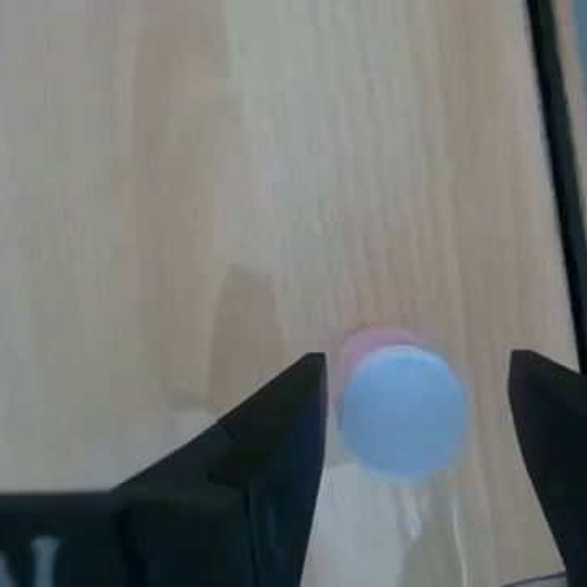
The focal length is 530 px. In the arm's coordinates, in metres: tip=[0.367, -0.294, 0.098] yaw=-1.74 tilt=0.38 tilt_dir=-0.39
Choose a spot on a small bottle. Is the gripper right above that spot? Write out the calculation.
Small bottle: at (405, 400)
Where the gripper would land: (419, 376)
Error right in the image ~ -0.003 m
Error up in the image ~ -0.004 m
Image right, in the arm's axes = (cos(yaw), sin(yaw)) = (cos(-1.74), sin(-1.74)) = (-0.168, -0.986)
Image up, in the arm's axes = (-sin(yaw), cos(yaw)) = (0.986, -0.168)
Move = error right * image right + error up * image up = -0.003 * (-0.168, -0.986) + (-0.004) * (0.986, -0.168) = (-0.003, 0.004) m
Target = tip + move = (0.367, -0.294) + (-0.003, 0.004) = (0.364, -0.290) m
Length of the move = sqrt((-0.003)**2 + 0.004**2) = 0.005 m
Lined up (within 0.02 m)? 0.005 < 0.02, so yes
